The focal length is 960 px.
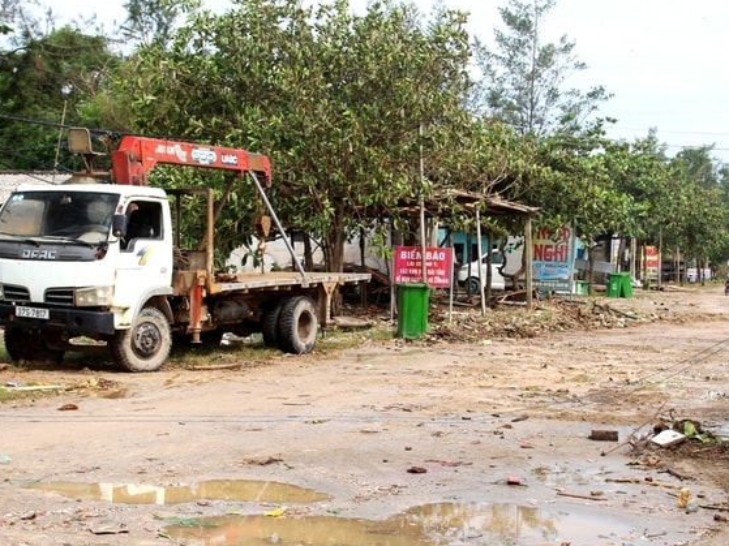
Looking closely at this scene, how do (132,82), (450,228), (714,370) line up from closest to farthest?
1. (714,370)
2. (132,82)
3. (450,228)

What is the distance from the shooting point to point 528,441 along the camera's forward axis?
912 cm

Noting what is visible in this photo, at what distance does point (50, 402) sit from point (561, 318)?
53.1 ft

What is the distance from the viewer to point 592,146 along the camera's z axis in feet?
132

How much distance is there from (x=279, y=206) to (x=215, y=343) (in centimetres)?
428

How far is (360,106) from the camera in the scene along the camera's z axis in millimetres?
19916

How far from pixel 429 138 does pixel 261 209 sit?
12.8 ft

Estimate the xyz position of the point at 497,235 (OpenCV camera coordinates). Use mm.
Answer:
(4321, -1228, 31184)

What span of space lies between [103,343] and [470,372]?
5579 mm

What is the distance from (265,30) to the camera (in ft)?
65.9

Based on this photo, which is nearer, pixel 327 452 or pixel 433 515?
pixel 433 515

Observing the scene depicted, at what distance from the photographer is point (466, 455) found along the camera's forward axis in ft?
27.6

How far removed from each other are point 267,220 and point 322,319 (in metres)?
2.18

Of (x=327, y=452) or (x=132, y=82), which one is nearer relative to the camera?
(x=327, y=452)

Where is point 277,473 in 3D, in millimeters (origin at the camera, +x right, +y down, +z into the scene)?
(-689, 1585, 7607)

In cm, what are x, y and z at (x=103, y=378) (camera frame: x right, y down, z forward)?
(-346, 140, 1285)

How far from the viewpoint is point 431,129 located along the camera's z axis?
810 inches

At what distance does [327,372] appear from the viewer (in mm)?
14274

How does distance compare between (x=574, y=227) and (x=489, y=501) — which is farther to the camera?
(x=574, y=227)

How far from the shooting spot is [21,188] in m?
13.4

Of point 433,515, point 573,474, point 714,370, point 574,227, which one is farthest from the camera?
point 574,227

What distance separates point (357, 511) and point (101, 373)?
7.78 meters

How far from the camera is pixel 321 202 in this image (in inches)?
769
